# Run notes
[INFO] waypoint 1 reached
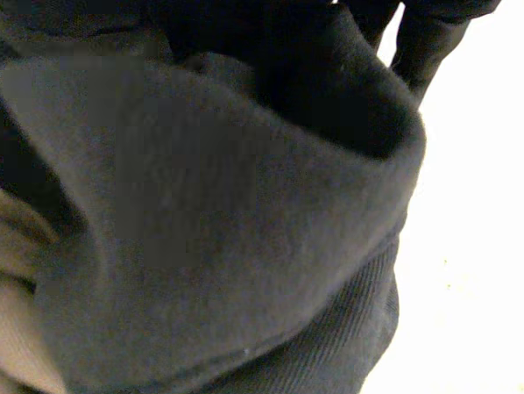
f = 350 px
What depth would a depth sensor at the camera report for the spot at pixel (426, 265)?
54.3 cm.
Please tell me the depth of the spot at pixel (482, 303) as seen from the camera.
54.8 cm.
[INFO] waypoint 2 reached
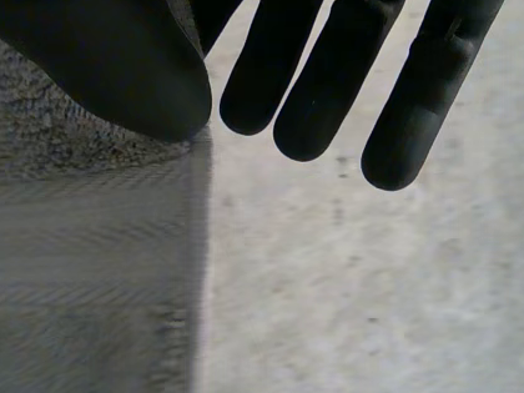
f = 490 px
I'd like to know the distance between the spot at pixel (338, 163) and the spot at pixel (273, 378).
31.3 cm.
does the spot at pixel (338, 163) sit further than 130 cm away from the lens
Nope.
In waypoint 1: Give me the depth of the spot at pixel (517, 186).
53.0 cm.
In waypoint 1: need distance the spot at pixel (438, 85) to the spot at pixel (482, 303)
34.5 cm.
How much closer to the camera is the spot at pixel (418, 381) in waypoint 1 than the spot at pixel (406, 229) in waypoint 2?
22.1 cm.
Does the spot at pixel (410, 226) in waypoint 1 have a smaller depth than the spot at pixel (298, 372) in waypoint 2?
Yep.
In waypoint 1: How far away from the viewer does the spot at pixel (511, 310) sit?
54.9 cm.
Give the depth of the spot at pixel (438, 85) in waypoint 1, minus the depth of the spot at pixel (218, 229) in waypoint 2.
-11.5 cm.
